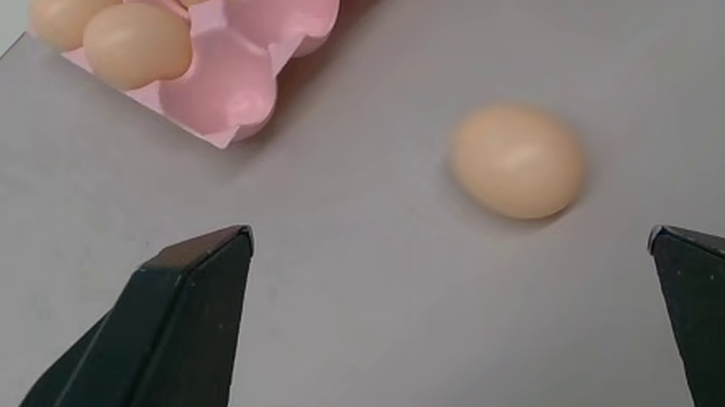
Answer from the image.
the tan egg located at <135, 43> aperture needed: 4.3 centimetres.
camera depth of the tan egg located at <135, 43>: 26.4 centimetres.
